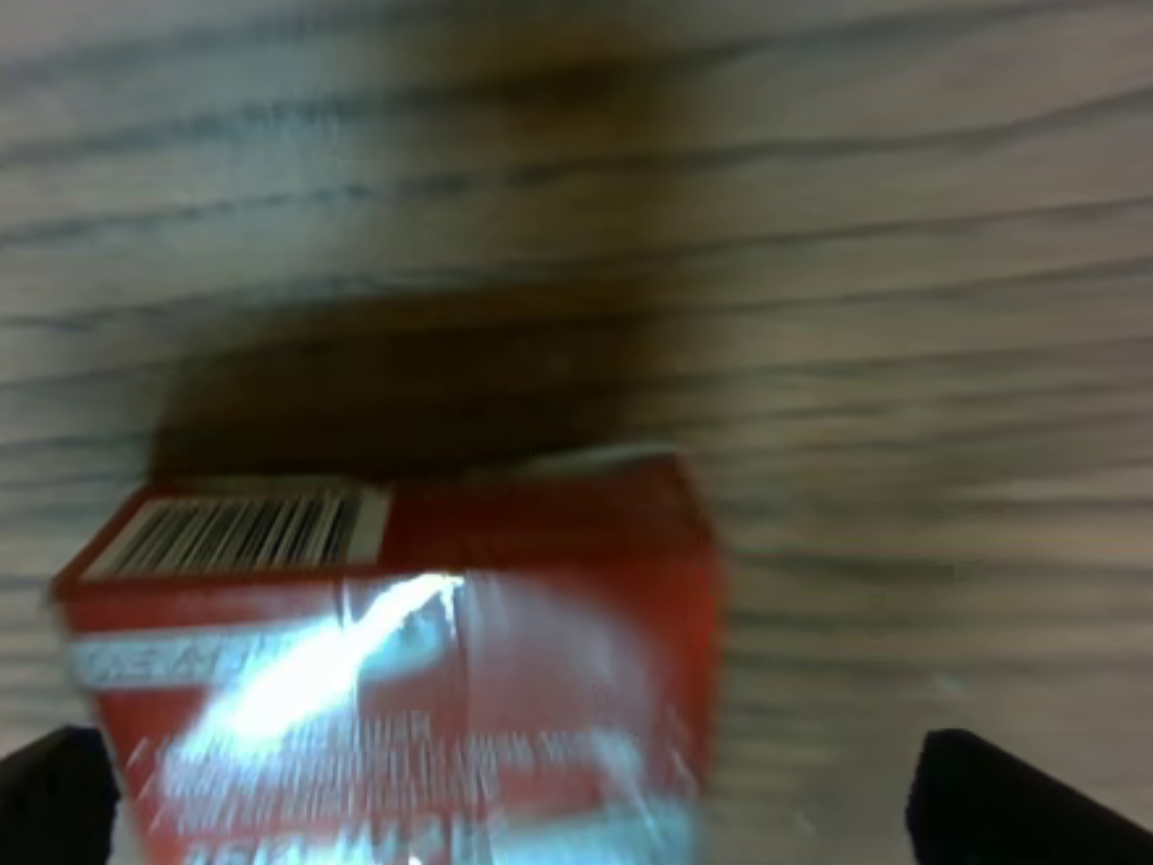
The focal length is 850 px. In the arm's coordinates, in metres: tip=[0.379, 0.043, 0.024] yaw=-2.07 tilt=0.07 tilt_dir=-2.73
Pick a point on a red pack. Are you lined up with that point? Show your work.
Red pack: at (394, 667)
Spot straight below the gripper: (499, 778)
Error right in the picture ≈ -0.011 m
Error up in the picture ≈ 0.017 m
Picture right, in the arm's axes = (cos(yaw), sin(yaw)) = (cos(-2.07), sin(-2.07)) = (-0.479, -0.878)
Picture up, in the arm's axes = (-sin(yaw), cos(yaw)) = (0.878, -0.479)
Move = error right * picture right + error up * picture up = -0.011 * (-0.479, -0.878) + 0.017 * (0.878, -0.479) = (0.020, 0.002) m
Goal = tip + move = (0.379, 0.043) + (0.020, 0.002) = (0.399, 0.045) m
Length of the move = sqrt(0.020^2 + 0.002^2) = 0.02010 m
Lined up (within 0.02 m)? 0.02010 >= 0.02, so no
